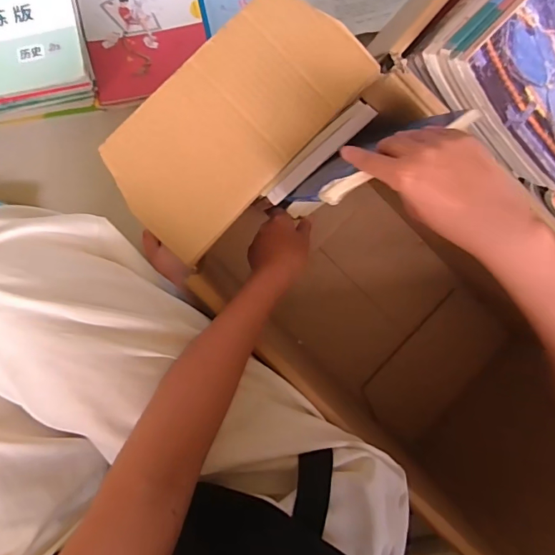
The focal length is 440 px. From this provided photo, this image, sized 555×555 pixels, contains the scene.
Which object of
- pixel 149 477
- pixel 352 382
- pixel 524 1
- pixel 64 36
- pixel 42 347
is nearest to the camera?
pixel 149 477

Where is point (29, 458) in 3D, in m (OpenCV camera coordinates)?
(-0.211, 0.148, 0.391)

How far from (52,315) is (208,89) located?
0.24m

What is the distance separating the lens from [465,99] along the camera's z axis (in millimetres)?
444

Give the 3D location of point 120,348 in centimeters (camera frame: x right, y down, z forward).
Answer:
(-12.9, 5.4, 36.5)

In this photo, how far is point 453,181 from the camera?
0.31 metres

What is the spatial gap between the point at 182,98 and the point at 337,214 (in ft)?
1.42

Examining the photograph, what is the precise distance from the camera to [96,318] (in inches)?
14.15

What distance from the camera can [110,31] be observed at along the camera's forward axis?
630mm

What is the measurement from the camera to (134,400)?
0.37 metres

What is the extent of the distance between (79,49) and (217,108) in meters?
0.29

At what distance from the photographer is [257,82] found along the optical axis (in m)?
0.41

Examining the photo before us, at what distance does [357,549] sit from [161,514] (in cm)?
18.8

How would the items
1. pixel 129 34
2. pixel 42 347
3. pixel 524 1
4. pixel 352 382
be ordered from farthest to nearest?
pixel 352 382 > pixel 129 34 > pixel 524 1 > pixel 42 347

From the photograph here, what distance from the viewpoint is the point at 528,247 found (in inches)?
12.24

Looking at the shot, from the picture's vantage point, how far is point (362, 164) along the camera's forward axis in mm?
352

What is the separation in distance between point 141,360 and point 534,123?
18.01 inches

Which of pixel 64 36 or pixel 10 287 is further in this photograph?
pixel 64 36

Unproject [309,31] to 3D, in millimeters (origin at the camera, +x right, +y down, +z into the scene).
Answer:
(32, -249, 406)

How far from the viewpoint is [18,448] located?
386 mm

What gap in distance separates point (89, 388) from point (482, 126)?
0.46m

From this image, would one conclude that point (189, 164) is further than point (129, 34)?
No

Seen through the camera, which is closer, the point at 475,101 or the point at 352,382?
the point at 475,101
